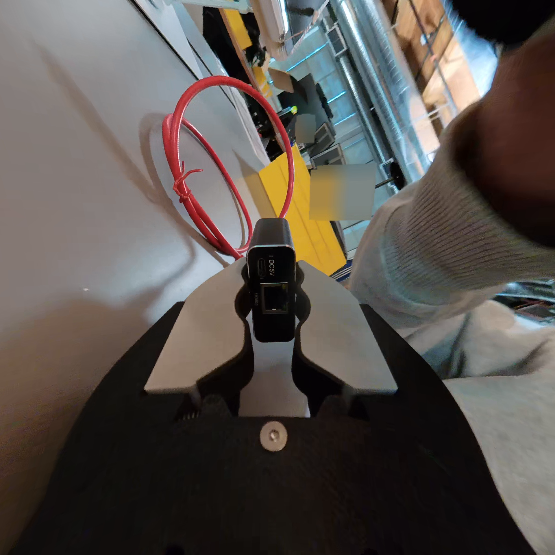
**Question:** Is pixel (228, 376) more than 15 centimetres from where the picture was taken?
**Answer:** No

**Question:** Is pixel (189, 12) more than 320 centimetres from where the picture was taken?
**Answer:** No

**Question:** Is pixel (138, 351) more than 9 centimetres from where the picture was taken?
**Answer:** No

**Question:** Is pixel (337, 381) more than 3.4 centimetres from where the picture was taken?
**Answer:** Yes

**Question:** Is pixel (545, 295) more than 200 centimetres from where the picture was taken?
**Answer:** Yes

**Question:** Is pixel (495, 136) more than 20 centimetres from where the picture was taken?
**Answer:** No

